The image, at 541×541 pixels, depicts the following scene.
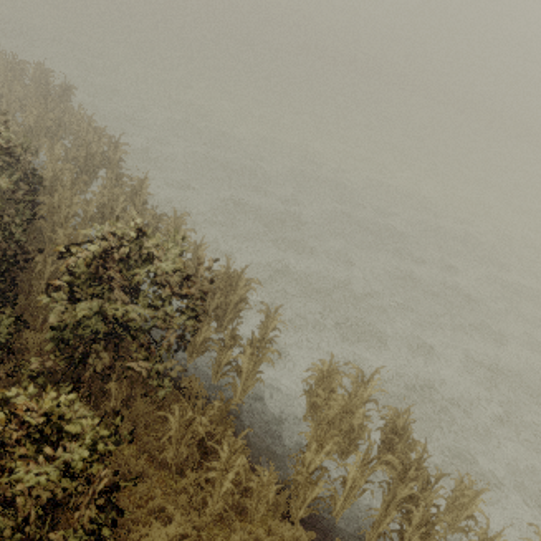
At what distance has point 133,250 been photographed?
976 centimetres

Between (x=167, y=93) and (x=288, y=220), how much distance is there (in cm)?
1748

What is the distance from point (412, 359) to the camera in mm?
14978

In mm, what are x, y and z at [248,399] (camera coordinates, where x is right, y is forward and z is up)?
(-450, 11679, -2865)

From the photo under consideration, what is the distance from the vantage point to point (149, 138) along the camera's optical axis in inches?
1000

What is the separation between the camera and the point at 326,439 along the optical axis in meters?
9.05

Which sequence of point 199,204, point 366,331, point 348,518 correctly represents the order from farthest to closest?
point 199,204 > point 366,331 > point 348,518

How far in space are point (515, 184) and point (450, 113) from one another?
90.8 ft

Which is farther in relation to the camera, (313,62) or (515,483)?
(313,62)

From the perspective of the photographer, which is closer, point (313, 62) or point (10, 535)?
point (10, 535)

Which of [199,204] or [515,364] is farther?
[199,204]

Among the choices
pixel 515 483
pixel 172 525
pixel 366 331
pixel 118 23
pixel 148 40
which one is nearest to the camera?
pixel 172 525

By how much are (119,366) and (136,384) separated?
827 millimetres

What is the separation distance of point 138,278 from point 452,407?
8971 millimetres

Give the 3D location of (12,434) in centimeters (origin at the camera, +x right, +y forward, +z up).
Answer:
(-306, 638, -196)

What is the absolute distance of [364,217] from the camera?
2401 centimetres
